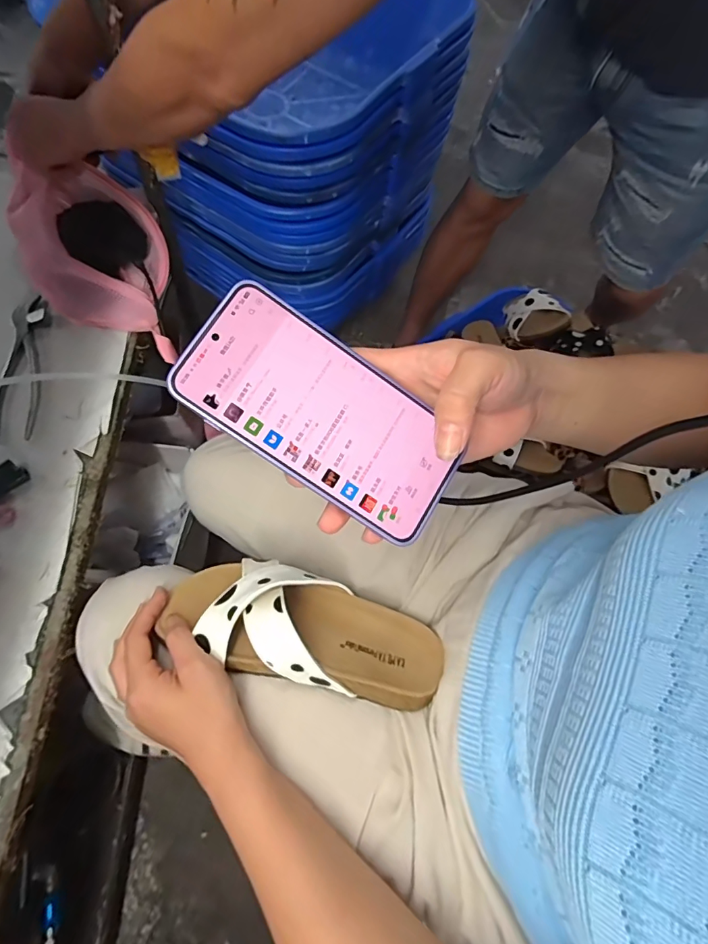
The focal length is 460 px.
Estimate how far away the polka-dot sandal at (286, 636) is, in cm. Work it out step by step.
Edges: (170, 596), (444, 661)
Actual size parallel to the image plane ≈ 23.8 cm
Apparent size = √((444 − 170)² + (661 − 596)²) = 282 px
Distance = focal length × actual size ÷ apparent size = 460 × 23.8 ÷ 282 = 38.8 cm
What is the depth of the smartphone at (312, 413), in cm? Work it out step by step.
Edges: (197, 333), (439, 501)
Actual size parallel to the image plane ≈ 16.6 cm
Apparent size = √((439 − 197)² + (501 − 333)²) = 295 px
Distance = focal length × actual size ÷ apparent size = 460 × 16.6 ÷ 295 = 25.9 cm
